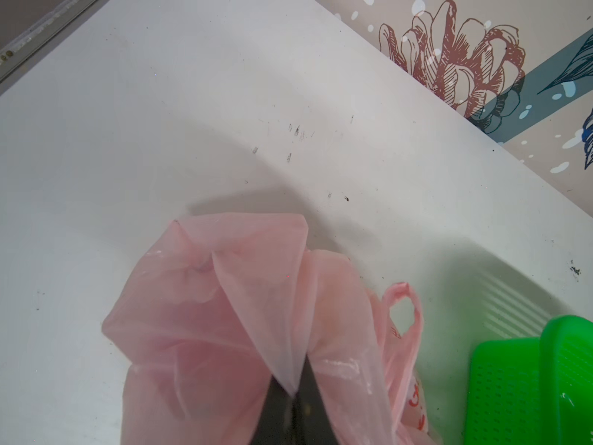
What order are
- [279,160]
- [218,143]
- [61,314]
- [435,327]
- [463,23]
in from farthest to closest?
[463,23], [435,327], [279,160], [218,143], [61,314]

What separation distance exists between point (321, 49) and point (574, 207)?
57.3cm

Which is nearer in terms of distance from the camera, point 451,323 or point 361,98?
point 451,323

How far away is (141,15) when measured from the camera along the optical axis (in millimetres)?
265

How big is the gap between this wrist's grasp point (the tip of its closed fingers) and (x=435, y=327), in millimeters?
281

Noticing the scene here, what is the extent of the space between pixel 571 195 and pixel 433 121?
14.08 inches

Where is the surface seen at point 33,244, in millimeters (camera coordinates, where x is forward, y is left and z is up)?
(187, 203, -16)

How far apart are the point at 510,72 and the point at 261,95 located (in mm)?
386

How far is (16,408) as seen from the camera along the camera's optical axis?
16.4 centimetres

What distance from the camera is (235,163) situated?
0.867ft

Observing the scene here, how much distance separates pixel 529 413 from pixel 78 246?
0.408 meters

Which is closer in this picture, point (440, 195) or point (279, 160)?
point (279, 160)

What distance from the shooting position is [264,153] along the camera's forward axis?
0.280 metres

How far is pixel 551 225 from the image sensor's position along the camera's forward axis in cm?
46.1

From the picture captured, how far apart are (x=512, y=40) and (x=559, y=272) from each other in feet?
1.167

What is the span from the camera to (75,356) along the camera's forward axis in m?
0.181

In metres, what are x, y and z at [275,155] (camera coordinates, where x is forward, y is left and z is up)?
(0.285, 0.025, 0.072)

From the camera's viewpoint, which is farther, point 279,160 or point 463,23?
point 463,23

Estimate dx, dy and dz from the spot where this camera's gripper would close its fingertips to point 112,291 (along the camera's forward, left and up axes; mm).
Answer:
(102, 146, -3)

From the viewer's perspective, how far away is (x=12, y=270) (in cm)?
17.9

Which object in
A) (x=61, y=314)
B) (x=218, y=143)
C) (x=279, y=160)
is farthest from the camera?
(x=279, y=160)

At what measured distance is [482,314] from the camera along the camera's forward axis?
13.55 inches

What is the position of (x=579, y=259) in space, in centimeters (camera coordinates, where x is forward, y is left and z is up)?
(46.8, -51.3, -6.3)

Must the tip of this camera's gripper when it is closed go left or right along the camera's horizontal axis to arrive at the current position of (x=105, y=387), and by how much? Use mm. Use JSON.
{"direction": "left", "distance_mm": 140}

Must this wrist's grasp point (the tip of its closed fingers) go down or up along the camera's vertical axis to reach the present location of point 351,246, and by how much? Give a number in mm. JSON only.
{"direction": "up", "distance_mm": 23}

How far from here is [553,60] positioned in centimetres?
36.0

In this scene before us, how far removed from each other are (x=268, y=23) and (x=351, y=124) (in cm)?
16.8
